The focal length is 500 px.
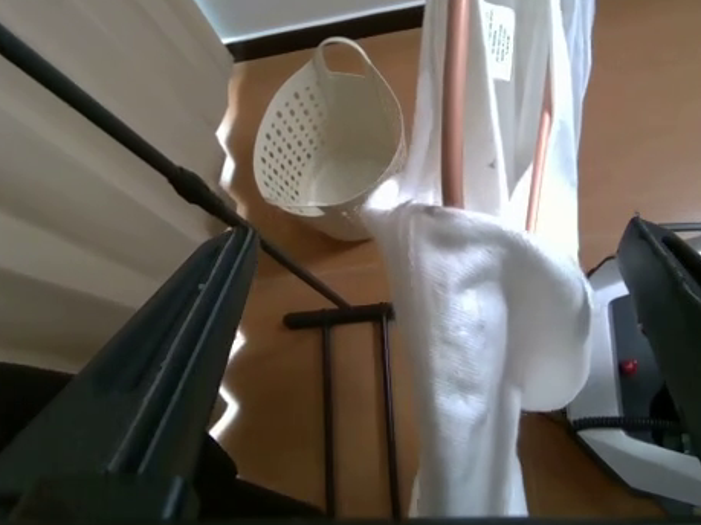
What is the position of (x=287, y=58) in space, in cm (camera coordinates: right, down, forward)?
(-21.2, -71.2, 175.8)

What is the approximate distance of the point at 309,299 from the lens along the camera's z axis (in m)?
1.505

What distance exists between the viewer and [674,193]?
1.208 metres

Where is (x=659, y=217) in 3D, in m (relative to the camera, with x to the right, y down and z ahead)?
(0.794, -0.117, 1.201)

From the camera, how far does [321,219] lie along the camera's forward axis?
1.278 m

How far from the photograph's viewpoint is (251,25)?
5.550 feet

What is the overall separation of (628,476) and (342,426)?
0.720m

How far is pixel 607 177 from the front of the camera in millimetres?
1283

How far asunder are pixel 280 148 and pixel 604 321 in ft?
3.016

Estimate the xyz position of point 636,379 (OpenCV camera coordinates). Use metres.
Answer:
(0.565, 0.232, 0.929)

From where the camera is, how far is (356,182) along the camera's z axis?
151.3cm

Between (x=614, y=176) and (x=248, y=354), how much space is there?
3.798ft

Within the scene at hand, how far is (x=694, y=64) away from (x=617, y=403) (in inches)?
39.63

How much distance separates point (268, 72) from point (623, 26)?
113.7 centimetres

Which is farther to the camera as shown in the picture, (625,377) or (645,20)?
(645,20)

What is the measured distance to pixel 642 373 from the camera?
928 mm

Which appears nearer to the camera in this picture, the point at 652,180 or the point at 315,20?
the point at 652,180

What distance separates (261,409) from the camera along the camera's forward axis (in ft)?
4.736

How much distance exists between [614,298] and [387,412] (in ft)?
2.127

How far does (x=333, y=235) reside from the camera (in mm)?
1444

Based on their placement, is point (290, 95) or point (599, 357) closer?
point (599, 357)
